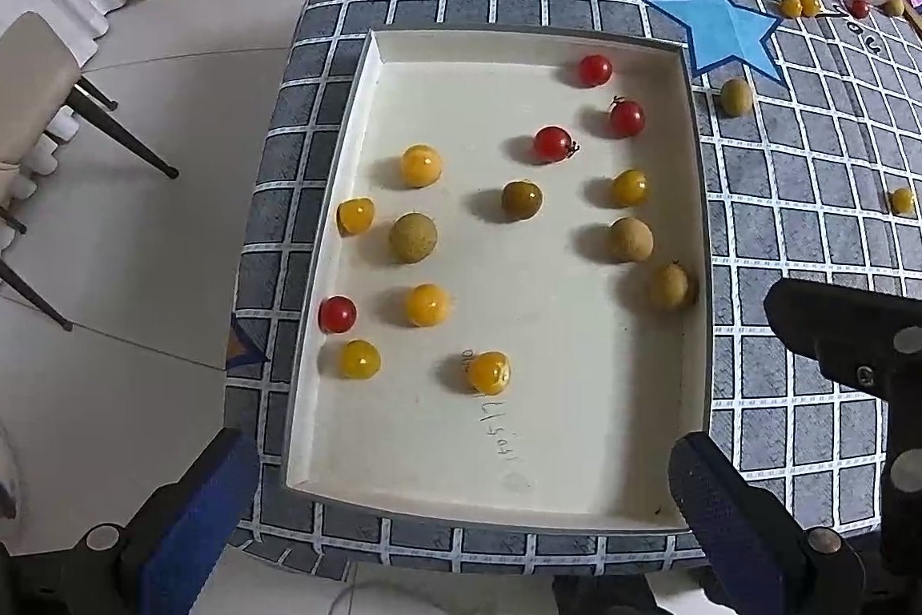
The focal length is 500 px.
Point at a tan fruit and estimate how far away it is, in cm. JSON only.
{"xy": [414, 237], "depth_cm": 26.1}
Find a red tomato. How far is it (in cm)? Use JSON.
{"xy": [627, 118], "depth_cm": 27.5}
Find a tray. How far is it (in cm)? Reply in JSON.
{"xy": [609, 381], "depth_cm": 25.4}
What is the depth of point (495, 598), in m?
0.68
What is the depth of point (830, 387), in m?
0.24
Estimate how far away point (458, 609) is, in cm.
67.3
